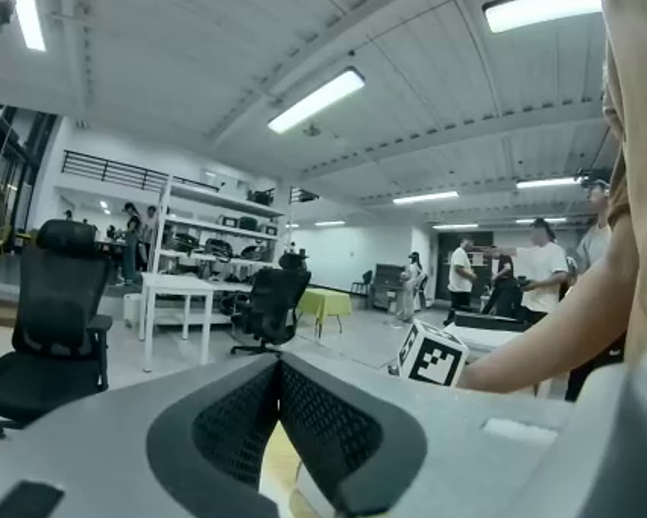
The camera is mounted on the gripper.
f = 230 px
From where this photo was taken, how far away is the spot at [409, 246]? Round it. Close to 554 cm.
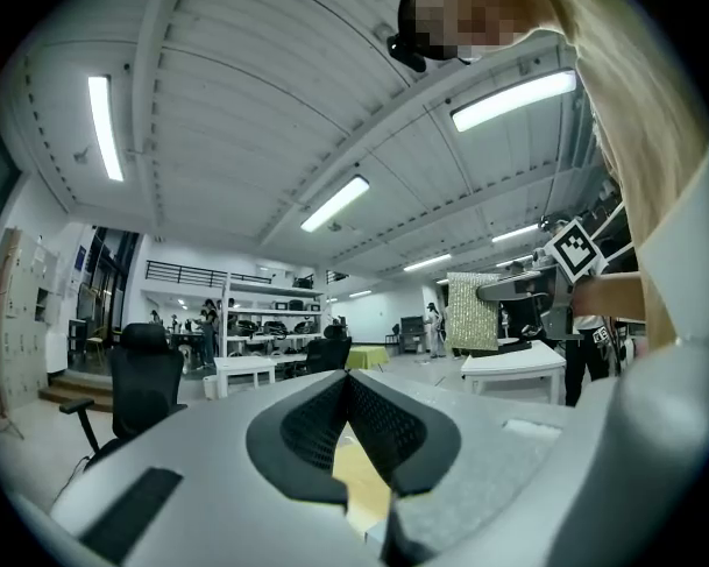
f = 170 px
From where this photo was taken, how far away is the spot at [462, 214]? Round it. Close to 308 cm.
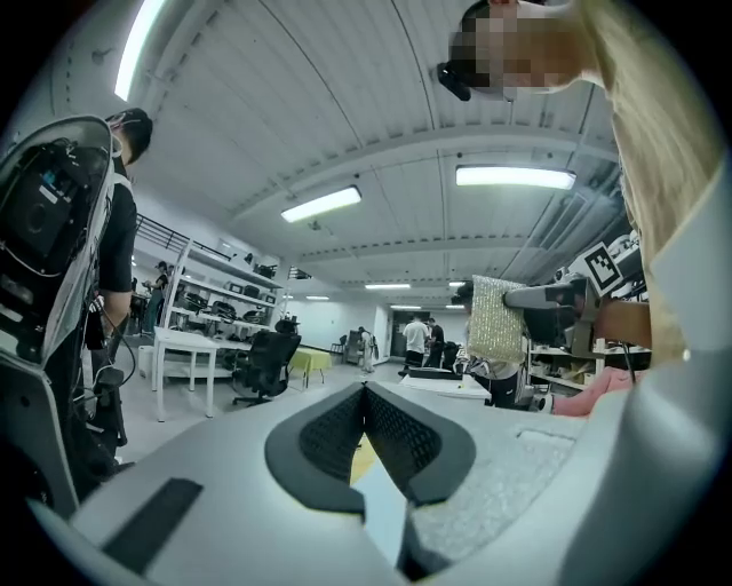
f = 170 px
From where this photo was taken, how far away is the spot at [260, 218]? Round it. Close to 292 cm.
